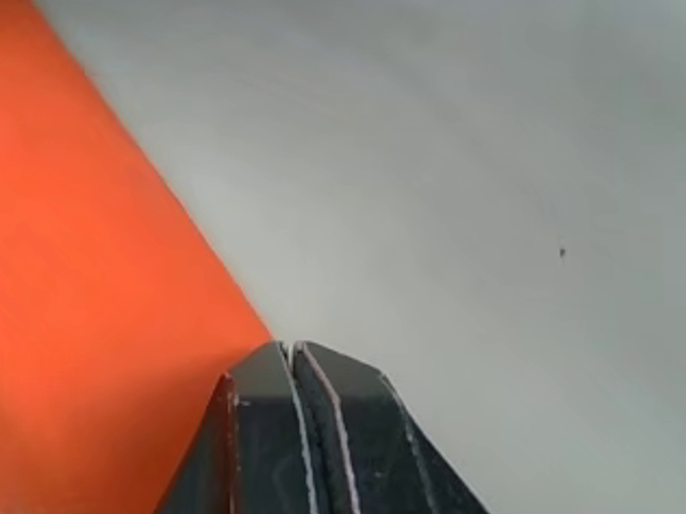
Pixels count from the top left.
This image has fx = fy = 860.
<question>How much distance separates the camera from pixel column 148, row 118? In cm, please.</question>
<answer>12.1 centimetres</answer>
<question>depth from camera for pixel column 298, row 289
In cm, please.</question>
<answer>11.8 centimetres</answer>
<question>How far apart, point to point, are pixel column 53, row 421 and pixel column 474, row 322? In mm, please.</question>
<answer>68 millimetres</answer>
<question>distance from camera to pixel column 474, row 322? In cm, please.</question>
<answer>13.1 centimetres</answer>
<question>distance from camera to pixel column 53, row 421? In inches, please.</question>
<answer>3.3 inches</answer>
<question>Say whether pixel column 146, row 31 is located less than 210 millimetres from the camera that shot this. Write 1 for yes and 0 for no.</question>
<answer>1</answer>
